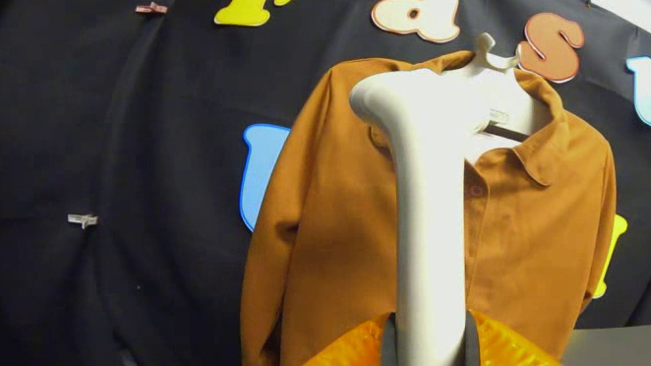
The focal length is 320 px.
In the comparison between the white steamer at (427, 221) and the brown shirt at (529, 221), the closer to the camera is the white steamer.
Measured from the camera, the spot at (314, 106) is 35.8 cm away.
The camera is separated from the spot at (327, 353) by 10.2 cm.
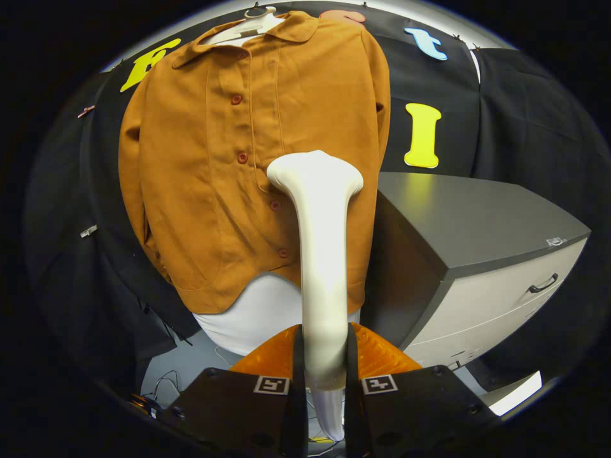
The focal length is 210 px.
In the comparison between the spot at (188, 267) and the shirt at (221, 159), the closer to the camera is the shirt at (221, 159).
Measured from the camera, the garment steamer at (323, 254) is 12.8 cm away.
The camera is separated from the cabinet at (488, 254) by 12.1 cm.
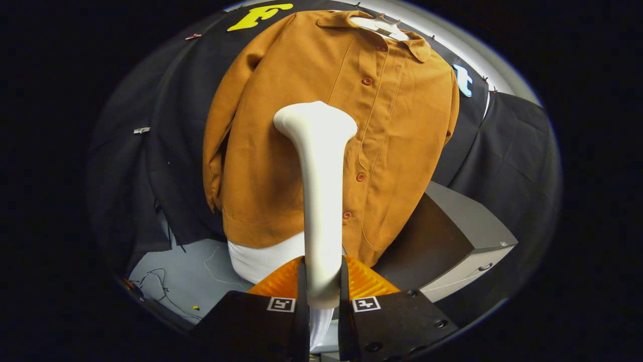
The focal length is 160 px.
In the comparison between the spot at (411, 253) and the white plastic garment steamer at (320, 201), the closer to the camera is the white plastic garment steamer at (320, 201).
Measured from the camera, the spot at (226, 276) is 76.3 cm away.
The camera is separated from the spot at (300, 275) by 10.0 cm.
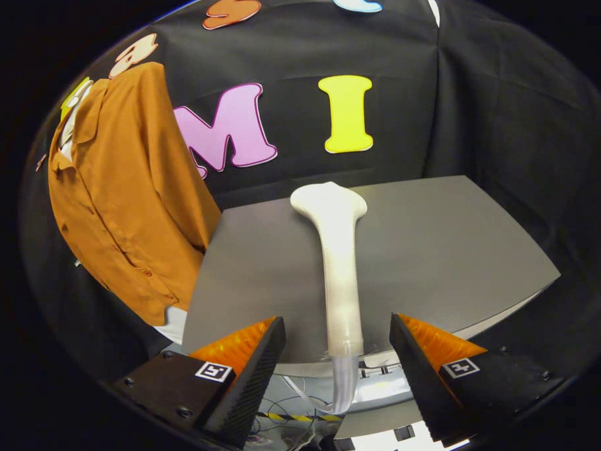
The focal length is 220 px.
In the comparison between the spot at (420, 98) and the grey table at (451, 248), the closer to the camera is the grey table at (451, 248).
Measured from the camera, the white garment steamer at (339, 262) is 22.1 cm away.
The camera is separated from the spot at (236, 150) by 63.8 cm.
